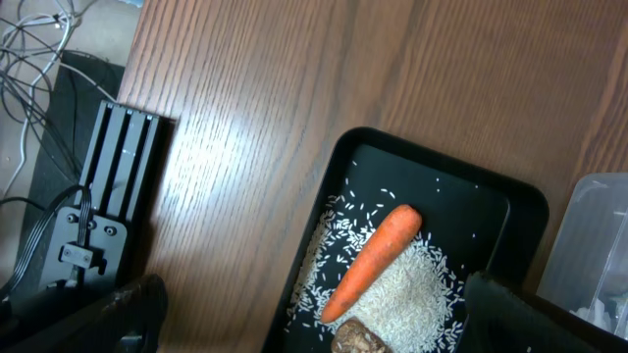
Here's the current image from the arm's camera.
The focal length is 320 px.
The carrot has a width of 2.7 cm.
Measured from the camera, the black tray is 29.8 cm away.
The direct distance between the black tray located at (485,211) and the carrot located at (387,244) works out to 10.2 cm.
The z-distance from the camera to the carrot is 28.0 cm.
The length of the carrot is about 13.4 cm.
